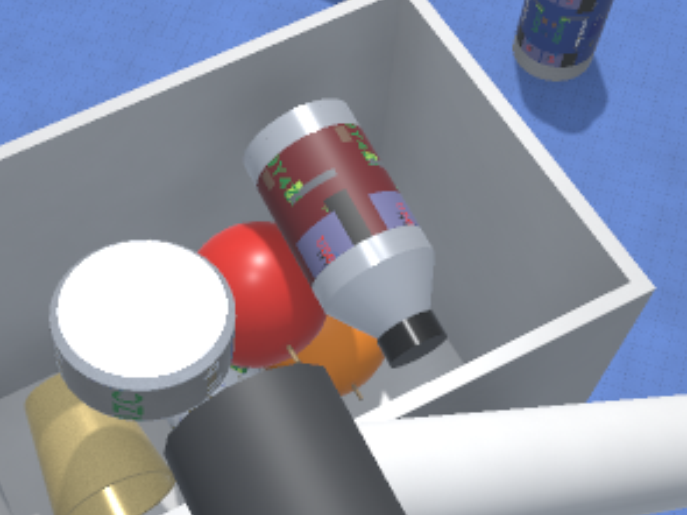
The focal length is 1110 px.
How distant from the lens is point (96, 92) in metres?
0.793

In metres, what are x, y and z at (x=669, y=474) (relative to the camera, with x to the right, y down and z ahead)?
(0.109, 0.073, 0.381)

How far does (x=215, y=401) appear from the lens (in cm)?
29.2

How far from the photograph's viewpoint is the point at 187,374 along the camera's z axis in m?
0.479

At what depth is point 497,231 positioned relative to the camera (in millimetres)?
572

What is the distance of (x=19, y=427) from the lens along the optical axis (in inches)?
25.86

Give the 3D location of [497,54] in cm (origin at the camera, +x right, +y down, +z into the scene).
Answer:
(11.0, -14.6, 82.4)

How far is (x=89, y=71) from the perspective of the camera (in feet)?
2.633

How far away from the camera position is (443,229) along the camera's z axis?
633 mm

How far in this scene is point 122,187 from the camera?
56.0 cm

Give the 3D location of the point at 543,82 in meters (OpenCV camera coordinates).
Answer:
(0.141, -0.123, 0.812)

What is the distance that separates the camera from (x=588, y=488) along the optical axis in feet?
1.161
